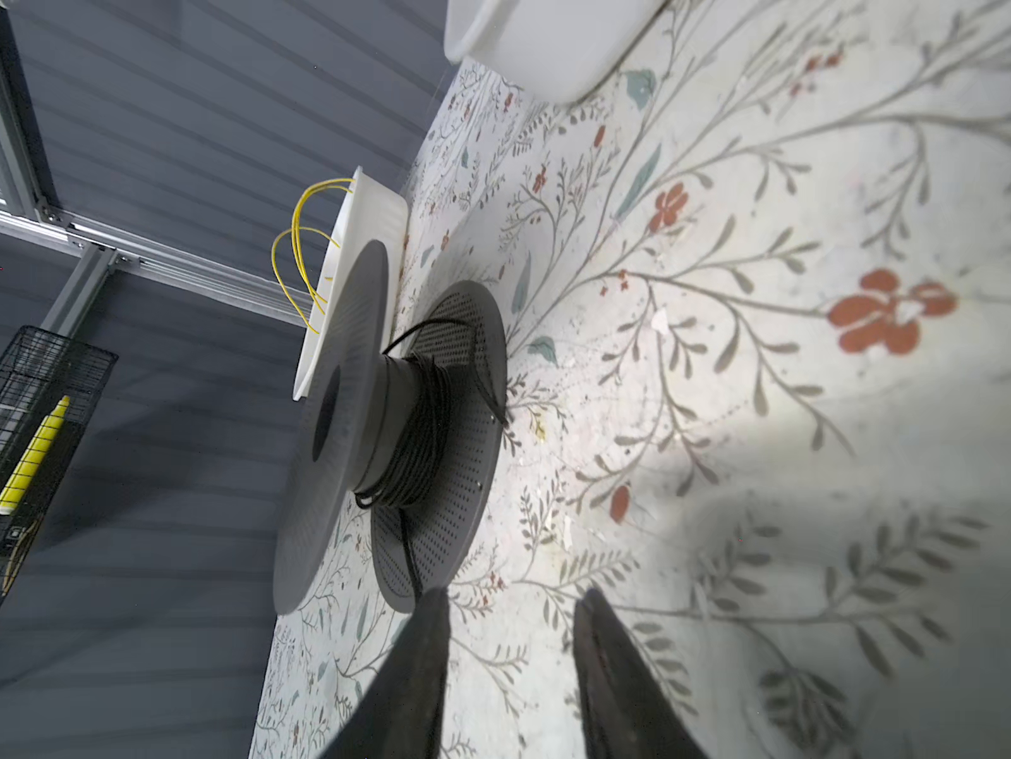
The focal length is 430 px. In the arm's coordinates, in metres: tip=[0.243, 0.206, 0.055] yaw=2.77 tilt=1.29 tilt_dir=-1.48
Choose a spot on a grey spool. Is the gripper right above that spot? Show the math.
Grey spool: pixel (444, 520)
Spot straight below the gripper: (646, 619)
Gap right in the picture ~ -0.124 m
Gap up in the picture ~ 0.051 m
Picture right, in the arm's axes = (cos(yaw), sin(yaw)) = (cos(2.77), sin(2.77)) = (-0.932, 0.363)
Picture up, in the arm's axes = (-sin(yaw), cos(yaw)) = (-0.363, -0.932)
Move = gap right * picture right + gap up * picture up = -0.124 * (-0.932, 0.363) + 0.051 * (-0.363, -0.932) = (0.097, -0.093) m
New position = tip + move = (0.243, 0.206) + (0.097, -0.093) = (0.340, 0.113) m
Distance to move = sqrt(0.097**2 + (-0.093)**2) = 0.134 m
Lined up (within 0.02 m)? 0.134 >= 0.02, so no
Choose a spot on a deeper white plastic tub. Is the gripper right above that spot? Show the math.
Deeper white plastic tub: pixel (373, 217)
Spot straight below the gripper: (646, 619)
Gap right in the picture ~ -0.240 m
Gap up in the picture ~ 0.366 m
Picture right, in the arm's axes = (cos(yaw), sin(yaw)) = (cos(2.77), sin(2.77)) = (-0.932, 0.363)
Picture up, in the arm's axes = (-sin(yaw), cos(yaw)) = (-0.363, -0.932)
Move = gap right * picture right + gap up * picture up = -0.240 * (-0.932, 0.363) + 0.366 * (-0.363, -0.932) = (0.091, -0.428) m
New position = tip + move = (0.243, 0.206) + (0.091, -0.428) = (0.334, -0.222) m
Distance to move = sqrt(0.091**2 + (-0.428)**2) = 0.438 m
Lined up (within 0.02 m)? 0.438 >= 0.02, so no
